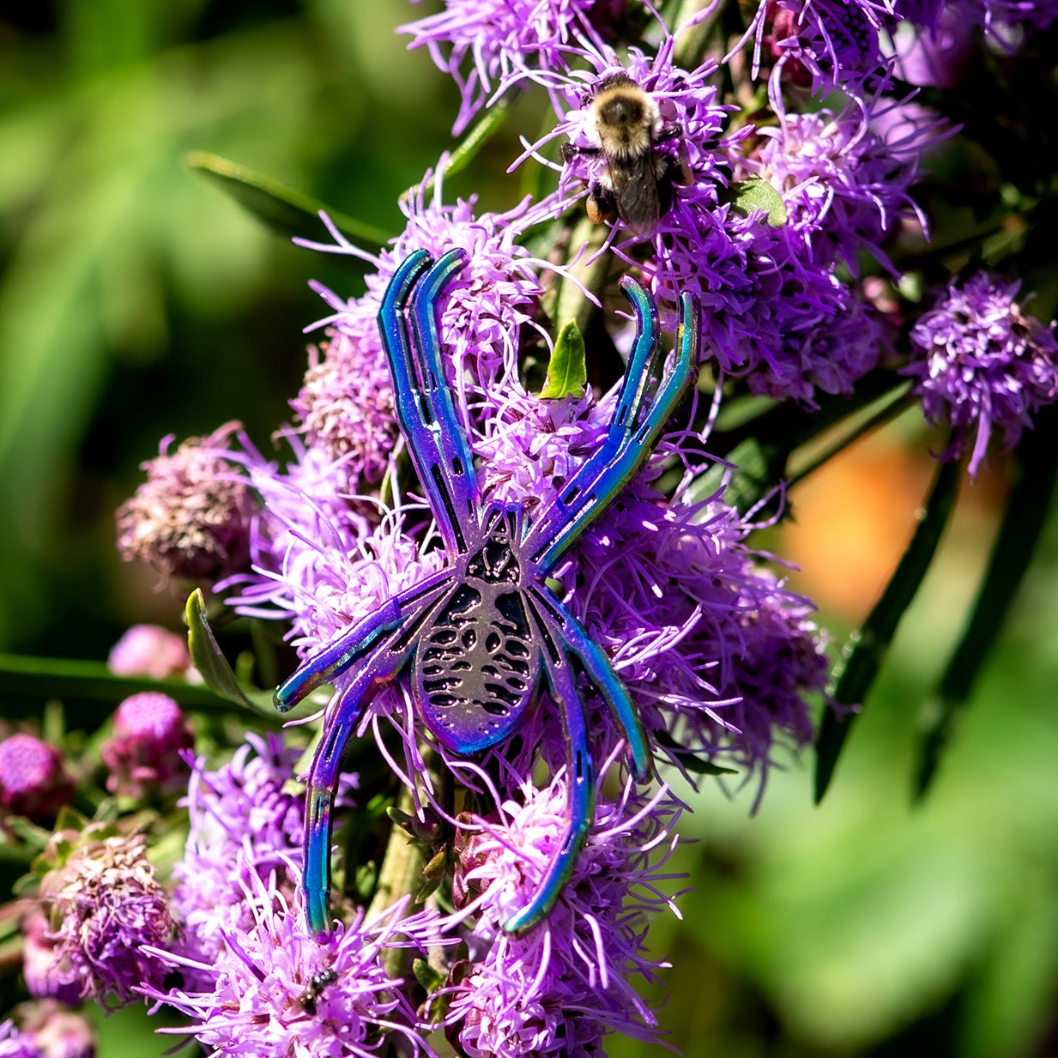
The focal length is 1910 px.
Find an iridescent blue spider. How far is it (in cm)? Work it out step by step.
Pixel: (486, 583)
Edge pixels: (317, 932), (625, 281)
Size in the image = sqrt((625 - 317)^2 + (932 - 281)^2) = 720 px
Actual size ≈ 5.5 cm
Depth = focal length * actual size / size in the image = 1910 * 5.5 / 720 = 14.6 cm
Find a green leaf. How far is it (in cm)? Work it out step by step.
Pixel: (882, 627)
Edge pixels: (816, 802), (956, 462)
Size in the image = sqrt((956 - 816)^2 + (802 - 462)^2) = 368 px
Actual size ≈ 3.5 cm
Depth = focal length * actual size / size in the image = 1910 * 3.5 / 368 = 18.2 cm
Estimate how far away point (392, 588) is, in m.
0.153
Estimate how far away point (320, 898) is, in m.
0.148
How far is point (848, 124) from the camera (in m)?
0.162
